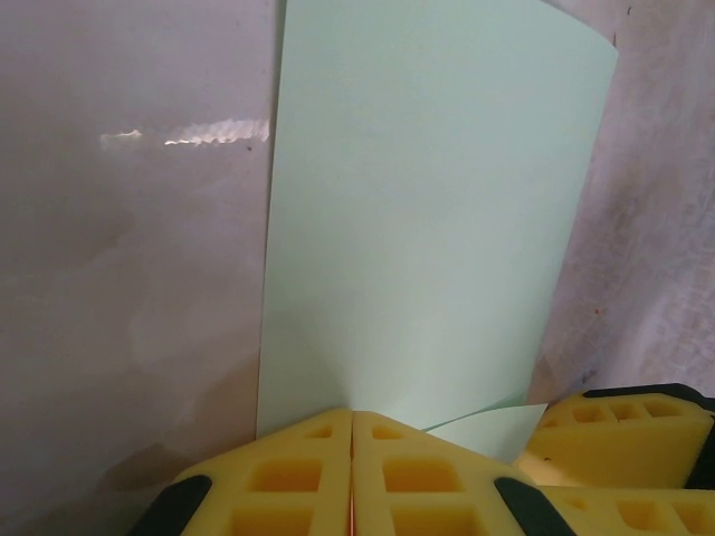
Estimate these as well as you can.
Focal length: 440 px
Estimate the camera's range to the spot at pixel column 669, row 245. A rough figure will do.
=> about 8 in
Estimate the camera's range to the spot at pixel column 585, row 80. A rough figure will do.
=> about 5 in
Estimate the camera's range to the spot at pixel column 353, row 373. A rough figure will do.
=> about 4 in
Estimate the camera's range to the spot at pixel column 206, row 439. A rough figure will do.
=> about 3 in
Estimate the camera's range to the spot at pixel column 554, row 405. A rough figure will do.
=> about 6 in
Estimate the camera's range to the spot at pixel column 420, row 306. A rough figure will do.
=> about 4 in
